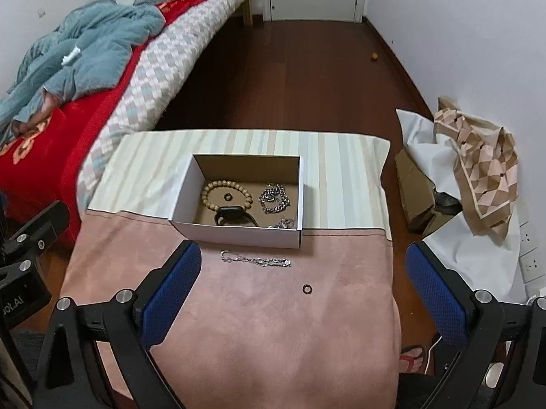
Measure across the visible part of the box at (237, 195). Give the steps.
Actual size ≈ 13.4 cm
Edges: (236, 245), (238, 155)
Size in pixels = √((238 − 236)² + (245 − 155)²) = 90 px
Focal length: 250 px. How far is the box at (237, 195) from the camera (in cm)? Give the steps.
Distance = focal length × actual size / size in pixels = 250 × 13.4 / 90 = 37.2 cm
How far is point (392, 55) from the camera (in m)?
1.508
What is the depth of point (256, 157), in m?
0.368
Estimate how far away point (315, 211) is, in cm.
39.0
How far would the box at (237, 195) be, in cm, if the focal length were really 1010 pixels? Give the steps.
Distance = focal length × actual size / size in pixels = 1010 × 13.4 / 90 = 150.4 cm
